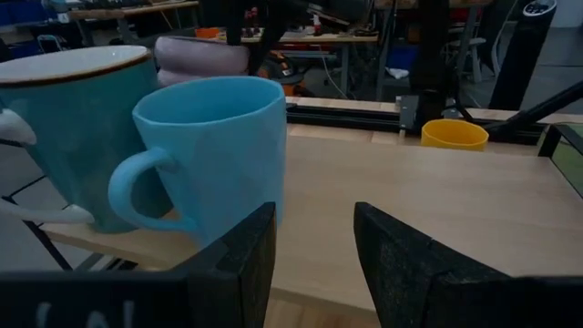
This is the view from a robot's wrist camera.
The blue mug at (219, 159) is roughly 8 cm across.
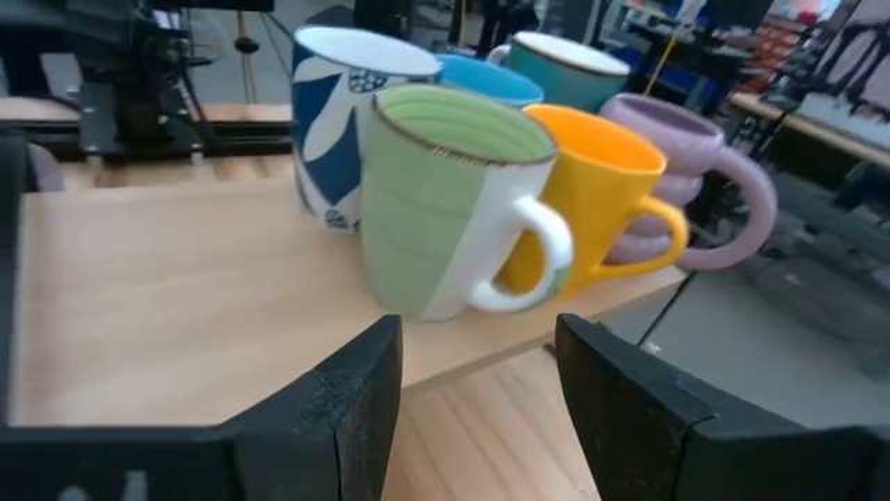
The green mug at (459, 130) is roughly 9 cm across.
